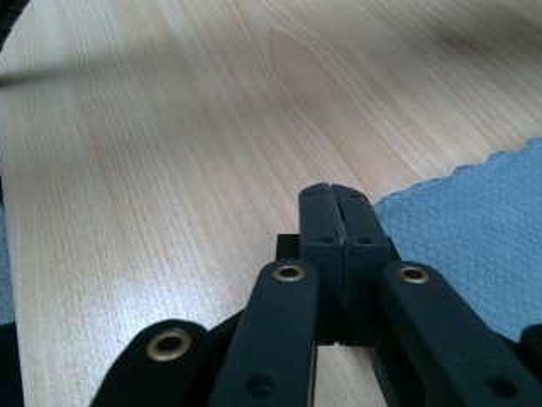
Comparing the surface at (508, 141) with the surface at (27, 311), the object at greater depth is the surface at (508, 141).
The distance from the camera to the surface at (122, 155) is 16 cm.
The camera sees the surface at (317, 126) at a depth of 16 cm.
